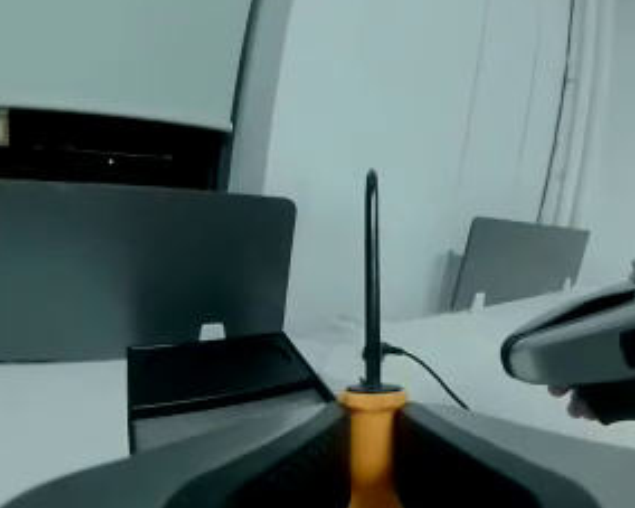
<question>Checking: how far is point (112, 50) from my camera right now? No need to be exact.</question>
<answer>0.55 m.</answer>
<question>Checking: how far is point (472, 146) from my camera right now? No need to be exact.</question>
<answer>0.80 m.</answer>
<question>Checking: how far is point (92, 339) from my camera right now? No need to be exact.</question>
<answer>0.44 m.</answer>
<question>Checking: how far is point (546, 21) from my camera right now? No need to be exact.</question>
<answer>0.83 m.</answer>
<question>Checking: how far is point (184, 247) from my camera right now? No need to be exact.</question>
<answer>0.46 m.</answer>
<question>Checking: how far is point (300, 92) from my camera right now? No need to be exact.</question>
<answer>0.55 m.</answer>
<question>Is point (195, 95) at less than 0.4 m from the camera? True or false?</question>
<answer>False.</answer>
